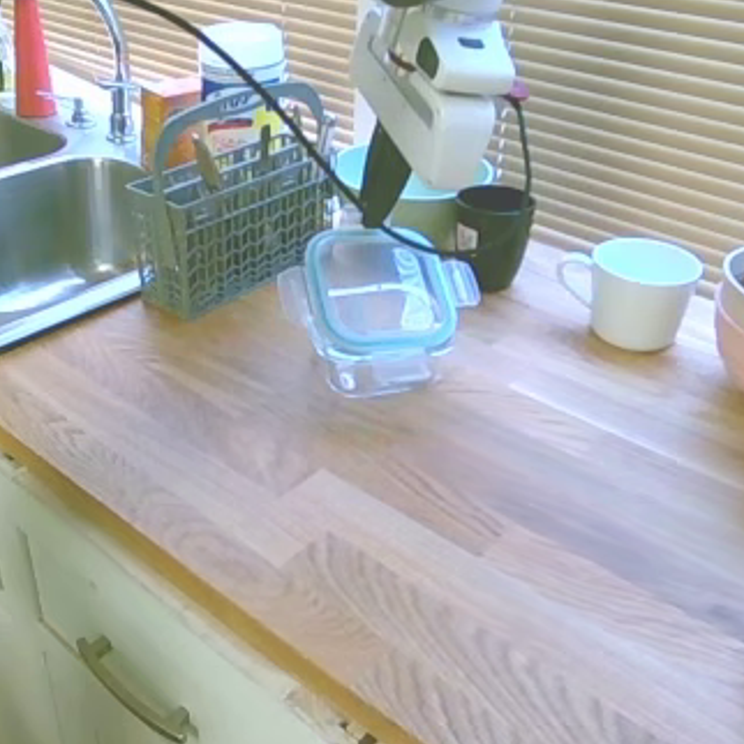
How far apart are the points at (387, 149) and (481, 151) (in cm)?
11.5
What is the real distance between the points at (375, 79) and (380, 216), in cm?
12.0
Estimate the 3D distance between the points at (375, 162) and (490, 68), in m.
0.165
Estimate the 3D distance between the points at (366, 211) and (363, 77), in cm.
11.9
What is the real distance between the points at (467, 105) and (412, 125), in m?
0.061
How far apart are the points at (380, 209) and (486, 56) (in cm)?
18.6
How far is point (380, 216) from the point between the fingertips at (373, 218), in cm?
1.3
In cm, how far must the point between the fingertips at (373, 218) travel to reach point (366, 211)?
1.4
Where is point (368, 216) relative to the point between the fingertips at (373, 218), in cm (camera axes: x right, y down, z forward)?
-0.5, 0.0, -1.5
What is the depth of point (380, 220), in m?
0.823
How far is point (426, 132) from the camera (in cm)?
69.4
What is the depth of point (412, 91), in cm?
72.1
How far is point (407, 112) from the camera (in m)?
0.723
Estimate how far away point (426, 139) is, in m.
0.694
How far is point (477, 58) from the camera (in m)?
0.659
